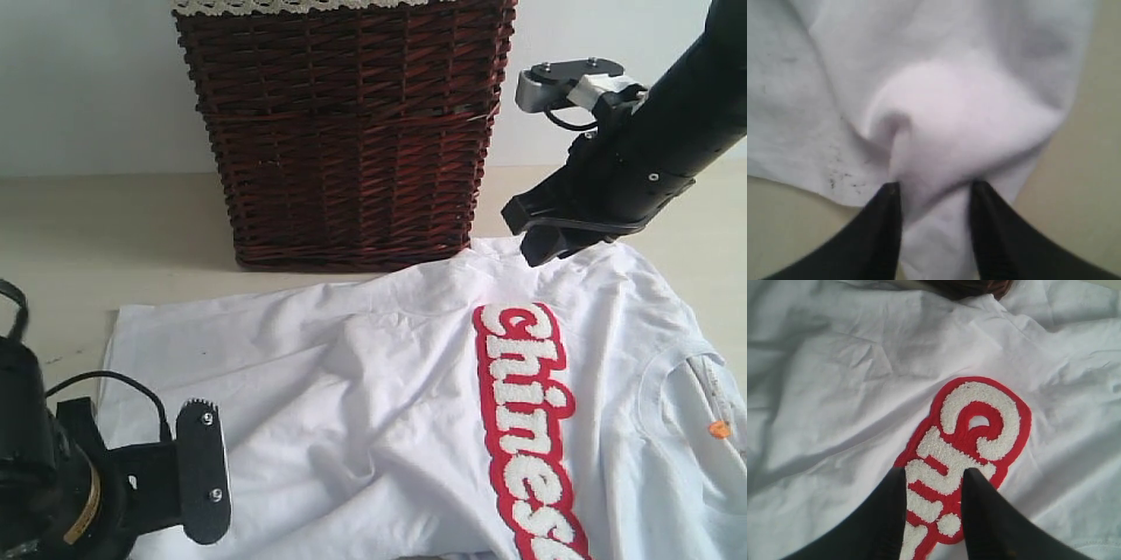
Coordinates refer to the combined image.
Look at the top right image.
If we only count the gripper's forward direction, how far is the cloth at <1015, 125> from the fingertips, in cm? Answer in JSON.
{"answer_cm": 0.6}
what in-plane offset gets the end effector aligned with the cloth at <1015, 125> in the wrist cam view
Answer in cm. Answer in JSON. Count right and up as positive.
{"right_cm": 3.1, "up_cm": 3.2}
